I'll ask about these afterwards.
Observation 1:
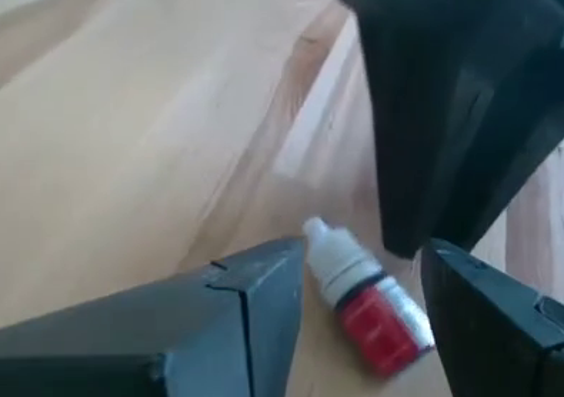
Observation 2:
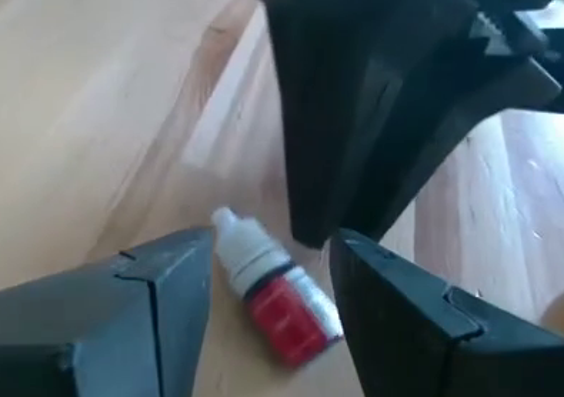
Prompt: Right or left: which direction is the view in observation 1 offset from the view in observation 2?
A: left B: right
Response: A

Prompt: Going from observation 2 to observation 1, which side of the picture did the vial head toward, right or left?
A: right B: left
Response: A

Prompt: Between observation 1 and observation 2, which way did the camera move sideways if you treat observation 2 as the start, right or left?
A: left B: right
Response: A

